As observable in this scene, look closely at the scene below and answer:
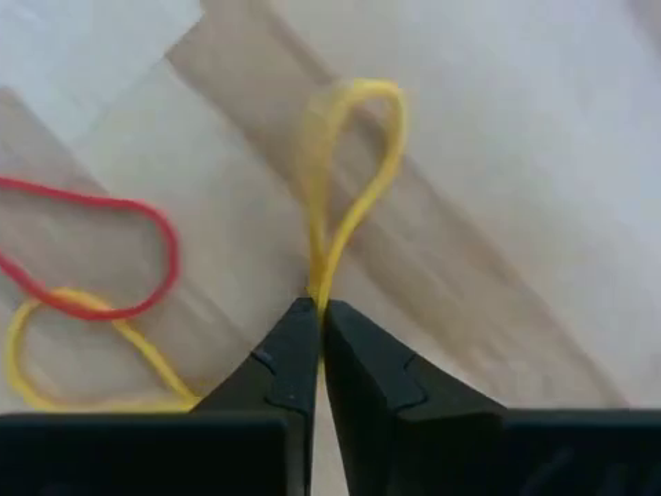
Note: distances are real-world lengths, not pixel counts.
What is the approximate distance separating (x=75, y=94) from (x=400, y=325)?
0.091 metres

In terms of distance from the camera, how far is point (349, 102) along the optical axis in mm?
100

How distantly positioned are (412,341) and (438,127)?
1.98 inches

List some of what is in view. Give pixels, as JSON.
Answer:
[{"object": "yellow rubber band", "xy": [360, 152]}]

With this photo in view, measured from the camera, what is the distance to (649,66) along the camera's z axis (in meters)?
0.106

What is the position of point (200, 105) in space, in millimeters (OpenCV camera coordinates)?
(-29, -32, 96)

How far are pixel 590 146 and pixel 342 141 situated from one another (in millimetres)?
57

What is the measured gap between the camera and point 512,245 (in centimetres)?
11.0

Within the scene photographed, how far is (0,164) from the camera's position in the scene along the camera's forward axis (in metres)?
0.093

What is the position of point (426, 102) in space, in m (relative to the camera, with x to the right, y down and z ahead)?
(0.021, -0.032, 0.102)

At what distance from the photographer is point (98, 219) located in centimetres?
9.8

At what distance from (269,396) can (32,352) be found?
0.244ft

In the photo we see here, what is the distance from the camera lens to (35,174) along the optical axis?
0.310ft

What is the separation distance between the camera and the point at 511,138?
4.15 inches

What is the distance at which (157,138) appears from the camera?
9.6 cm
